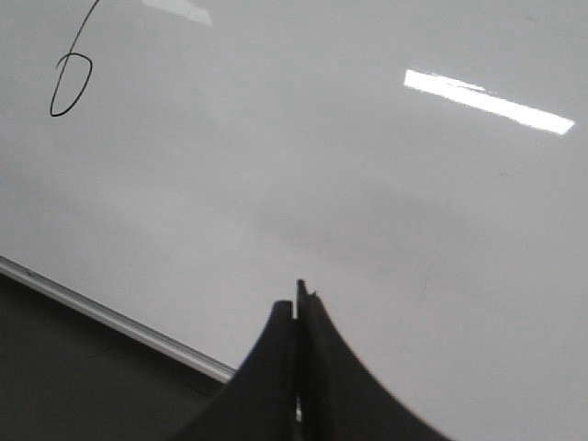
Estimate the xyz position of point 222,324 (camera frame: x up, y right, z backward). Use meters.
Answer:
(-0.102, -0.061, -0.404)

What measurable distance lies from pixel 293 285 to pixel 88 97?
244mm

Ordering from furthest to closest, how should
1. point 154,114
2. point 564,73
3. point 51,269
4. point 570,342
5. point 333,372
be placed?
1. point 51,269
2. point 154,114
3. point 570,342
4. point 564,73
5. point 333,372

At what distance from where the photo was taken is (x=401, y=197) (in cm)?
33.7

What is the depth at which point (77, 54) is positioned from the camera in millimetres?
396

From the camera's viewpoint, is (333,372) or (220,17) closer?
(333,372)

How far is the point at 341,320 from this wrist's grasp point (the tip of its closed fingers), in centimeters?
26.0

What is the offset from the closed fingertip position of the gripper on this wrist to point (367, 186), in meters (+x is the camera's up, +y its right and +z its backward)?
(0.050, 0.055, -0.226)

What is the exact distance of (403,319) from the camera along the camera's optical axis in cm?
35.2

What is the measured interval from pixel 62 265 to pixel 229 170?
207mm

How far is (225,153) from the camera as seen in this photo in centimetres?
37.4

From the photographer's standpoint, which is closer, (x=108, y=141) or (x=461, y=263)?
(x=461, y=263)

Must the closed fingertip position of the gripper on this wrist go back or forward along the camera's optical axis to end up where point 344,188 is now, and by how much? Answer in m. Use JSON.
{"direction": "forward", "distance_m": 0.232}

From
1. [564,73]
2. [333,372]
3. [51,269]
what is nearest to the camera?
[333,372]

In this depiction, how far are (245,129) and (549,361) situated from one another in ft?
0.930

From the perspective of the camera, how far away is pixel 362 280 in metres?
0.356

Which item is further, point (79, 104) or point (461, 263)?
point (79, 104)

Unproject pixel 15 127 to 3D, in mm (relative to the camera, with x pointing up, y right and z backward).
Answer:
(78, -260, -430)

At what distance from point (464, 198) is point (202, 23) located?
24.1 cm

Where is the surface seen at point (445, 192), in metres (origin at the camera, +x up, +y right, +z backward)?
(0.013, 0.111, -0.327)

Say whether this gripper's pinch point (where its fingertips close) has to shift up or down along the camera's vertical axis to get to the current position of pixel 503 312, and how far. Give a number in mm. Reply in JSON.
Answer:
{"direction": "down", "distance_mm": 42}

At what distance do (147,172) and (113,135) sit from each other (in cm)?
4.5

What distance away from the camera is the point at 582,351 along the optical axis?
0.318m

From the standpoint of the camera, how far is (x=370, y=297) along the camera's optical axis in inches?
14.05

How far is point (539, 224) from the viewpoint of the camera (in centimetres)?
31.4

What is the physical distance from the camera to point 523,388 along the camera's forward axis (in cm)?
33.3

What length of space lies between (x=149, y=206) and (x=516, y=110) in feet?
0.989
